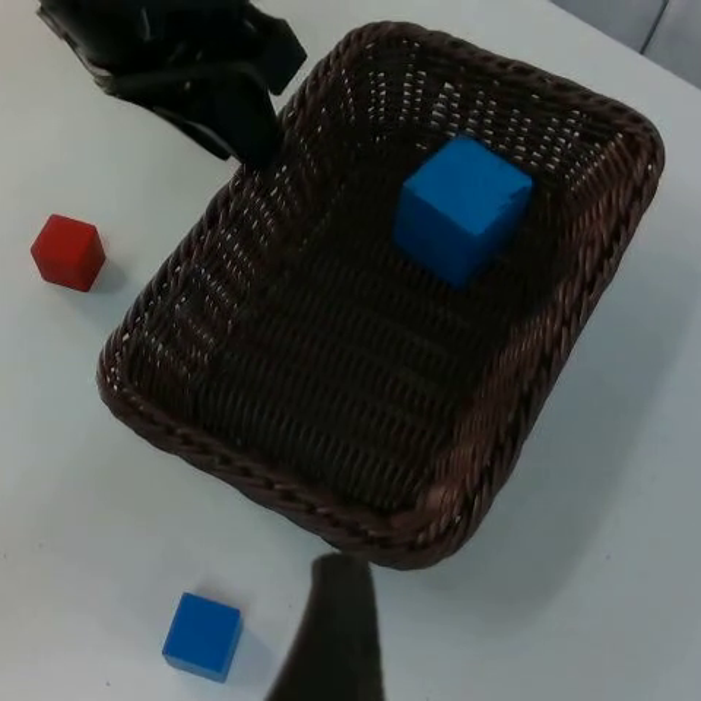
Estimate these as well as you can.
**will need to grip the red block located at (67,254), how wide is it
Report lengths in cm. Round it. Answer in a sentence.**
The span of the red block located at (67,254) from edge to edge is 4cm.

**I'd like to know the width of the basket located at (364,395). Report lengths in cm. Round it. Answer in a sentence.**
The estimated width of the basket located at (364,395) is 19cm.

